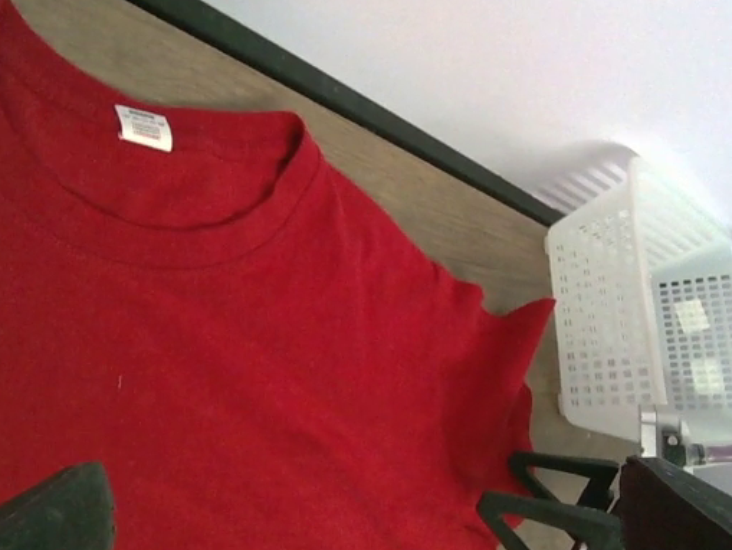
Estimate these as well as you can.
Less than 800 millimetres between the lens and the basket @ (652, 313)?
yes
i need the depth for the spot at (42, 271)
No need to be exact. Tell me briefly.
About 231 millimetres from the camera.
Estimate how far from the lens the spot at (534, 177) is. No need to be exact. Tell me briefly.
The spot at (534, 177) sits about 571 millimetres away.
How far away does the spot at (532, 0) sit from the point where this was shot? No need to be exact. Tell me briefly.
Somewhere near 345 millimetres.
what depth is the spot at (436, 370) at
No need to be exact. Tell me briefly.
I'd estimate 402 millimetres.
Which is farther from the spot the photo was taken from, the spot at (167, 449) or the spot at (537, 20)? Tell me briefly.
The more distant is the spot at (537, 20).
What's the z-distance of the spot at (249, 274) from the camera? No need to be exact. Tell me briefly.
The camera is 304 millimetres from the spot at (249, 274).
